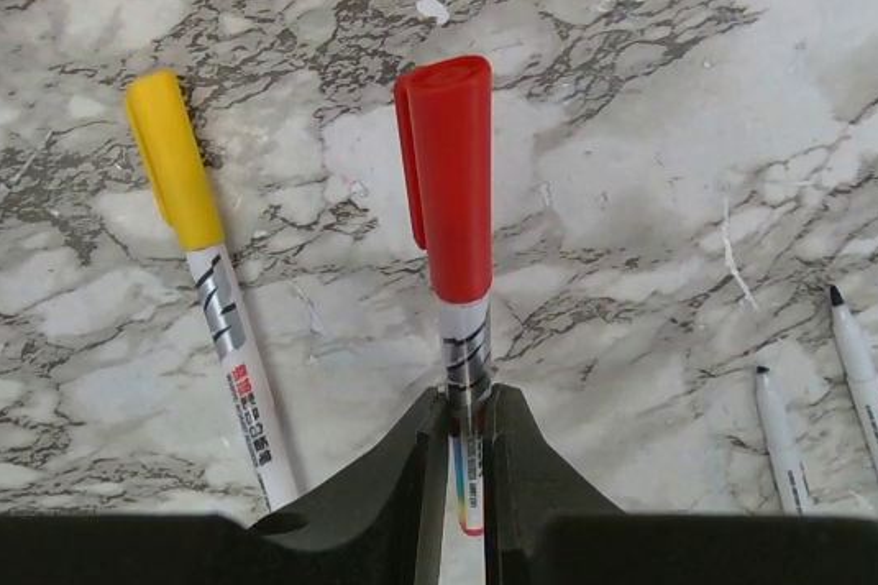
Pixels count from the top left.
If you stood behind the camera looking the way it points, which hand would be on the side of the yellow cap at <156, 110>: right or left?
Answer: left
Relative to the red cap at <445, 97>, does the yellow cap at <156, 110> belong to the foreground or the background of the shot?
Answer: the background
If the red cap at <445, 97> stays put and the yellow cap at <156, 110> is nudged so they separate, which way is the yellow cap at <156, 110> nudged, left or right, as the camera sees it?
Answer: left
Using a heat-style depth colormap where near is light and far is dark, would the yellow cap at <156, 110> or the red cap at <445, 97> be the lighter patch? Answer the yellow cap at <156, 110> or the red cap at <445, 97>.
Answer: the red cap
